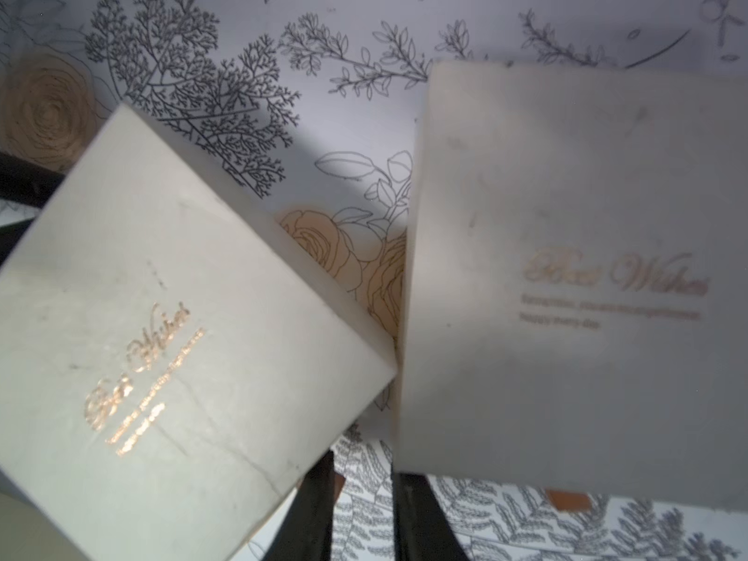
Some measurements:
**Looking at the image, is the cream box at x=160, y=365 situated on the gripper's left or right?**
left

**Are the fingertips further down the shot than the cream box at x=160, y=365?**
yes

